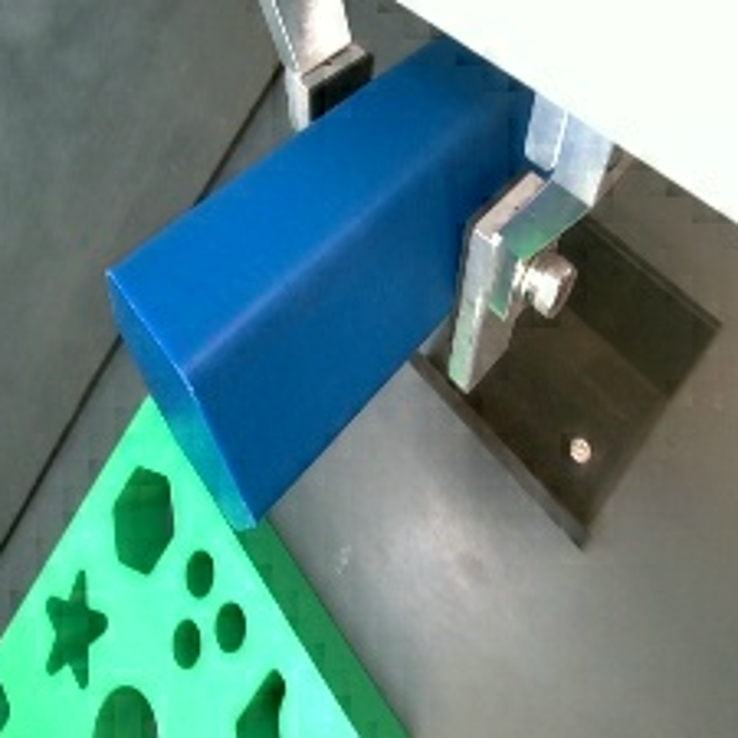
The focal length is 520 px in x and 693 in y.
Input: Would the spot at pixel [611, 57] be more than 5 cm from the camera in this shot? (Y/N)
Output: Y.
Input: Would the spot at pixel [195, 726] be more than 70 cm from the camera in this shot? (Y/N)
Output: N.
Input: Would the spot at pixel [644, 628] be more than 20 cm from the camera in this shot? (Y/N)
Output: Y.
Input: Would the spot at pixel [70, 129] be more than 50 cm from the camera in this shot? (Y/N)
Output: N.
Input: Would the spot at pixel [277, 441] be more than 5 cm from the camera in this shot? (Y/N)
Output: Y.
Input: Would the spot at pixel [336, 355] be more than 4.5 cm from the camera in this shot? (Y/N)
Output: Y.
